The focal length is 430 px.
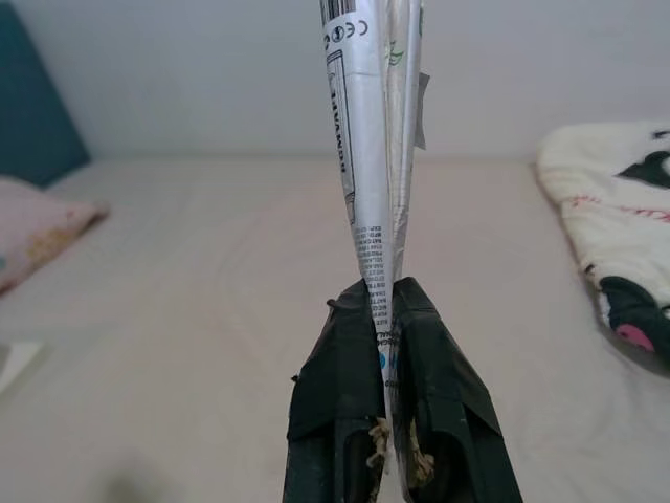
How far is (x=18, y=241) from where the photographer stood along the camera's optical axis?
0.787 meters

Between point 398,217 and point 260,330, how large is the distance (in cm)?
50.2

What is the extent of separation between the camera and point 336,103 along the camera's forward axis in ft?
0.331

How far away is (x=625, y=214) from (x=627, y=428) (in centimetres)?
31.4

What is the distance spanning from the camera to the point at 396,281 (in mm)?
94

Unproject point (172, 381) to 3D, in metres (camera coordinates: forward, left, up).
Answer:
(0.523, 0.204, -0.168)

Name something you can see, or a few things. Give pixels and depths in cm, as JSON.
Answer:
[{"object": "flattened wrapper", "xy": [372, 136], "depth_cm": 9.7}]

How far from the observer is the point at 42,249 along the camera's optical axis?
2.663ft

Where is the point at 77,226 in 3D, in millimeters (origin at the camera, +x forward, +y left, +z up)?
(861, 528, 40)

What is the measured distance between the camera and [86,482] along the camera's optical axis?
0.437m

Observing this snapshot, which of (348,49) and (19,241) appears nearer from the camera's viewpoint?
(348,49)

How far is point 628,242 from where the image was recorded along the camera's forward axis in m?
0.532

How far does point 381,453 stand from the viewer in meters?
0.063

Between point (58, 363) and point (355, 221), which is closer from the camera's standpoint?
point (355, 221)

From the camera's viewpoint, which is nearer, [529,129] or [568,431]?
[568,431]

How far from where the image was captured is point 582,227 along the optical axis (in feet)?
1.950

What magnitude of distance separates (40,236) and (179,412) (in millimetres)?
552
